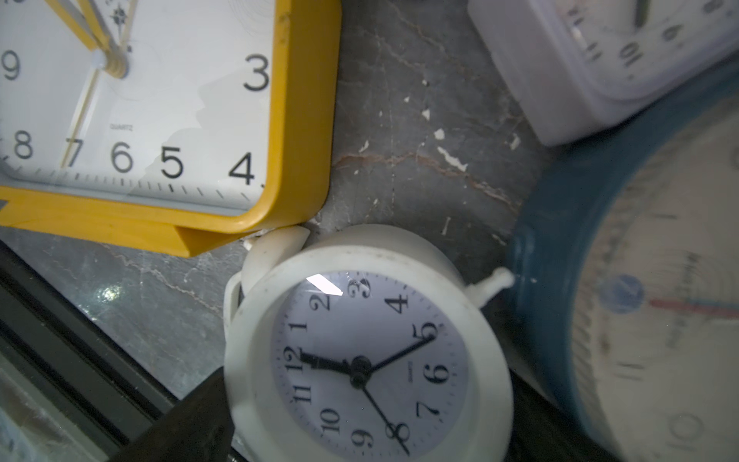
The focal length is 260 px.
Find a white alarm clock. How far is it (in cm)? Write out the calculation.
Pixel: (368, 369)
Edge pixels: (226, 343), (497, 343)
Span in pixels = 497 - 226 = 271 px
True span: about 7.8 cm
Depth = focal length * true span / span in pixels = 260 * 7.8 / 271 = 7.5 cm
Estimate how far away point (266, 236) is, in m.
0.102
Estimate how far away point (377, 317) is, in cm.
8.0
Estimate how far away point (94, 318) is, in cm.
14.6
